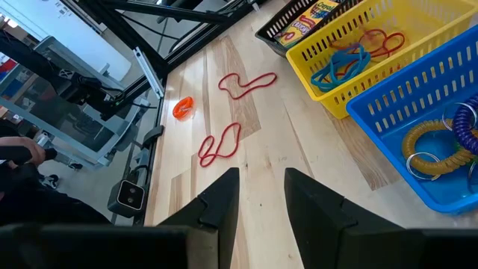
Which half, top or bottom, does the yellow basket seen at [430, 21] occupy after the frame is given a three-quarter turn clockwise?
Top
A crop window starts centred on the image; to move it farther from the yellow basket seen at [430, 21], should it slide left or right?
Left
